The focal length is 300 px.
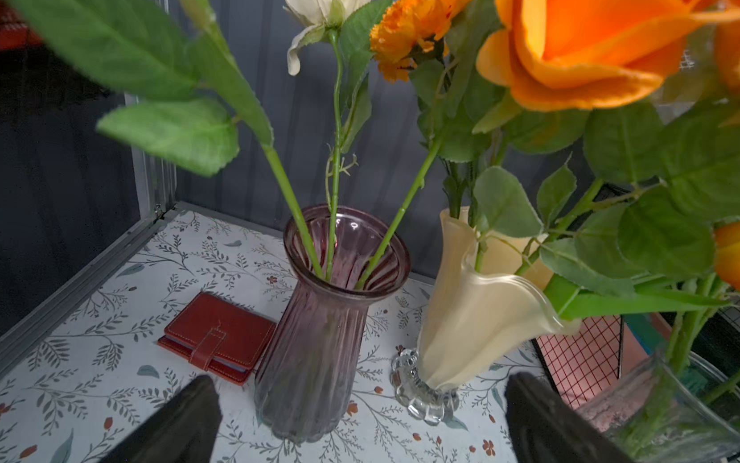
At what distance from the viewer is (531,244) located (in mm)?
206

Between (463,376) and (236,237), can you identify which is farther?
(236,237)

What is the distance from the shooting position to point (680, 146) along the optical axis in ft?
0.393

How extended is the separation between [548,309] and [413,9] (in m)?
0.208

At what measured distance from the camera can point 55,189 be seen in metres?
0.346

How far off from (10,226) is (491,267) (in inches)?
19.37

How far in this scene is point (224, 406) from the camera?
312 mm

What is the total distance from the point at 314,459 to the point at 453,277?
218 millimetres

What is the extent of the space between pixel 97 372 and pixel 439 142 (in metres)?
0.383

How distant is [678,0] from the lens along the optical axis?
7.8 cm

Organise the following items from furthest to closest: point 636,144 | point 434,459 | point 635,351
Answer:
point 635,351 → point 434,459 → point 636,144

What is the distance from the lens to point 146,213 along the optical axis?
511mm

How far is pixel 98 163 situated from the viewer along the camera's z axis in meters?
0.396

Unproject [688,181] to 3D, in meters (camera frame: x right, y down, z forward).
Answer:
(0.126, -0.019, 0.123)

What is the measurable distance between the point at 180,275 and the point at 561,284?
1.435 ft

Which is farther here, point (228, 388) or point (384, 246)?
point (228, 388)

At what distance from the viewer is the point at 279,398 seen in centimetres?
28.1

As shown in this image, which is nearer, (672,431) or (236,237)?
(672,431)

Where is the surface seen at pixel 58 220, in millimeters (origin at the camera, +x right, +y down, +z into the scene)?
(-393, -13, 362)

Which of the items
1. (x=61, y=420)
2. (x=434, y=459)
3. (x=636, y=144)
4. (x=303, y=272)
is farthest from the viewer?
(x=434, y=459)

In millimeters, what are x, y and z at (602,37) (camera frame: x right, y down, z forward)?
(67, -52, 86)

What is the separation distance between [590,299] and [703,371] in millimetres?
195

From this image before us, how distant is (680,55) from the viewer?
89 mm
